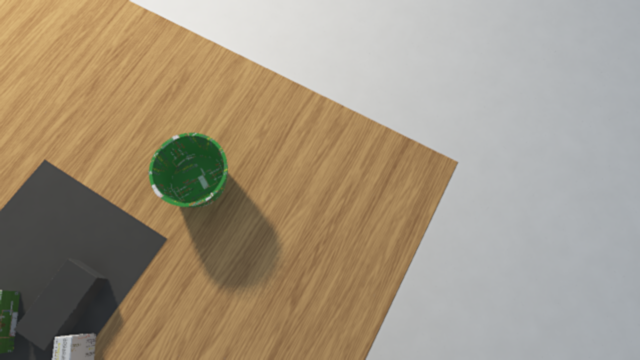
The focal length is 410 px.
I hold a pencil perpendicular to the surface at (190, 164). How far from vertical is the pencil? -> 1°
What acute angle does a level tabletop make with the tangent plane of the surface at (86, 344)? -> 90°
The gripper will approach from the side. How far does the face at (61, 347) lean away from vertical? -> 90°
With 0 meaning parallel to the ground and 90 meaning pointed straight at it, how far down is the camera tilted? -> 72°
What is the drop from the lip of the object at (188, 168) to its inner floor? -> 0.047 meters
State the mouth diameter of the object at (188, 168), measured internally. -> 0.093 meters
